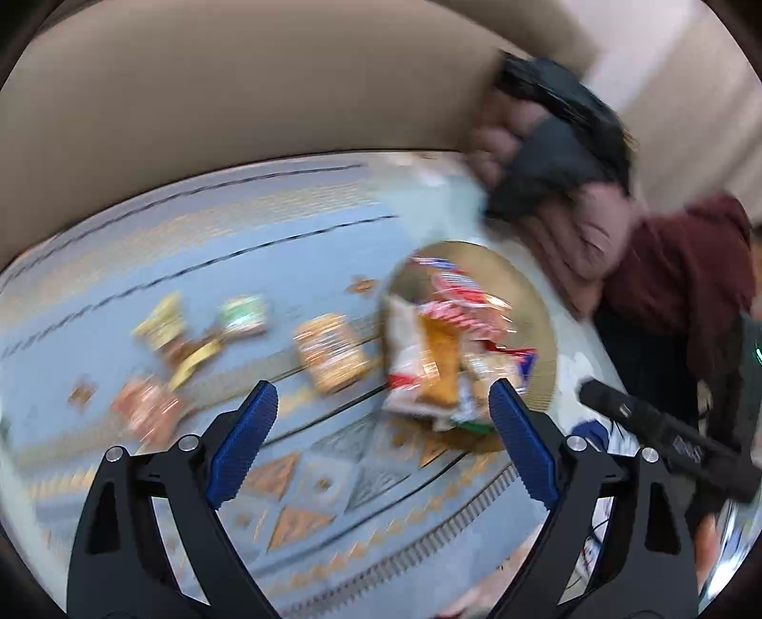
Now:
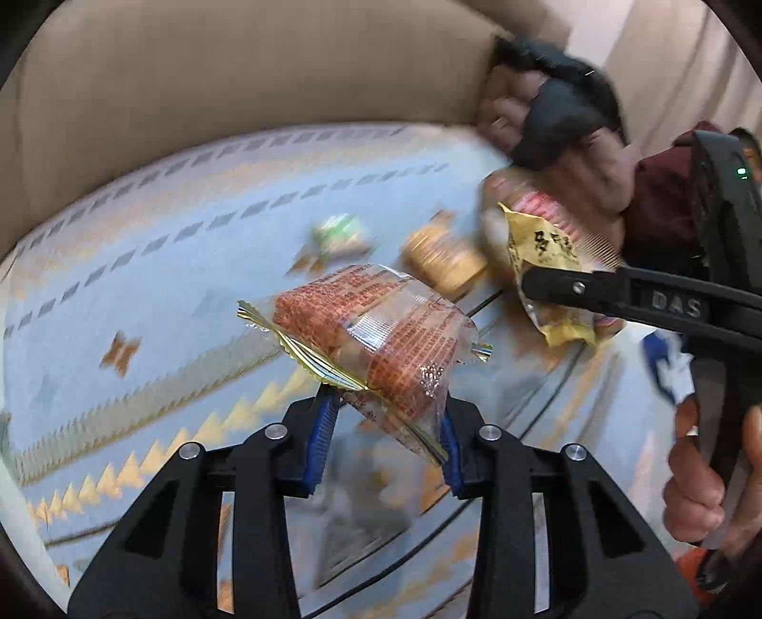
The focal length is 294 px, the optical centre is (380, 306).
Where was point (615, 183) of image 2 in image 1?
[595, 249]
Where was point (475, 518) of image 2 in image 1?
[311, 565]
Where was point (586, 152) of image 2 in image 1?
[571, 206]
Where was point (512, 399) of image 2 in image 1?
[370, 486]
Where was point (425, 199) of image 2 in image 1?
[348, 263]
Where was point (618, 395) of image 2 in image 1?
[510, 490]
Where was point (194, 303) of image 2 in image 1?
[126, 365]
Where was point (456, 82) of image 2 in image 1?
[441, 105]
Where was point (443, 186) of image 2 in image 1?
[379, 243]
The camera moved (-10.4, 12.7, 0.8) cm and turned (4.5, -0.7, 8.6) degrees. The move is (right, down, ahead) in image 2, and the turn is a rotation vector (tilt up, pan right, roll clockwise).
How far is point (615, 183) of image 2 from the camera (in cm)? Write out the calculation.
Same point in image 1: (595, 249)
Lens distortion: too large to triangulate
Depth by eye ≈ 40.8 cm
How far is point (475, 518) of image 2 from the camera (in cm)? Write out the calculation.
Same point in image 1: (311, 565)
Lens distortion: too large to triangulate
Depth by eye ≈ 18.4 cm
